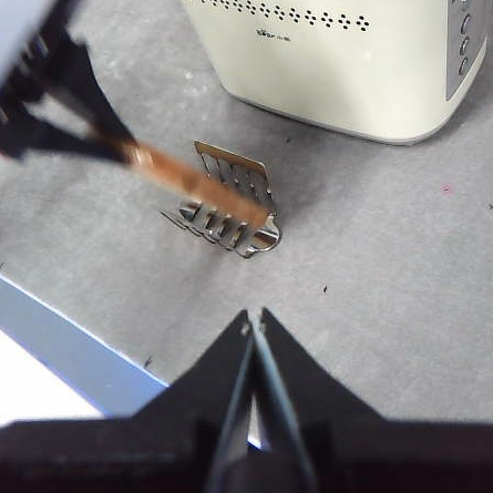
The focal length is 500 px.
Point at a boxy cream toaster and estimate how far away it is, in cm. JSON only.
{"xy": [335, 55], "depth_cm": 37.7}
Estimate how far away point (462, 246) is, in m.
0.393
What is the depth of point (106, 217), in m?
0.523
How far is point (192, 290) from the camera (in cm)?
44.9
